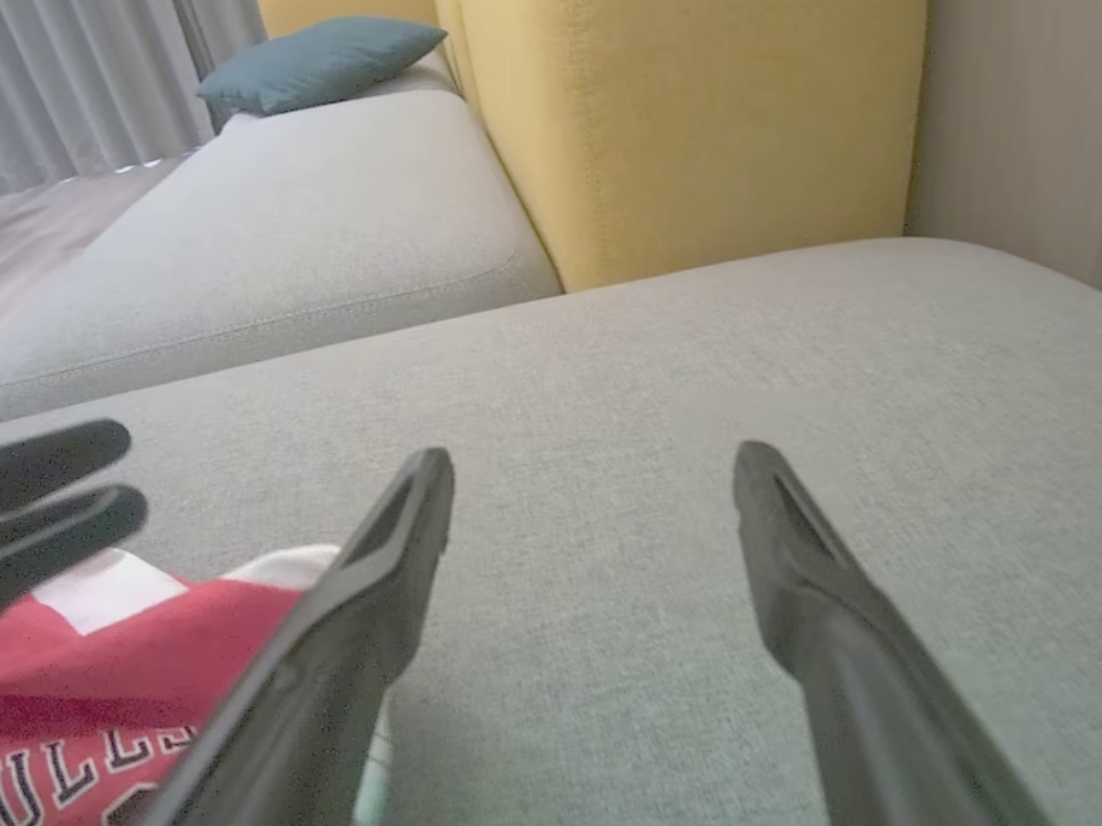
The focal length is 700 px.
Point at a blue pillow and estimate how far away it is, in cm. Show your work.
Location: (315, 67)
Edges: (217, 100), (431, 26)
Size in the image = √((431 − 217)² + (100 − 26)²) = 226 px
True size ≈ 53.8 cm
Distance = focal length × true size ÷ size in the image = 700 × 53.8 ÷ 226 = 166.6 cm
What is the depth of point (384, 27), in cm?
165.7
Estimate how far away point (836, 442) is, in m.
0.292
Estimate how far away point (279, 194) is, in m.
0.817
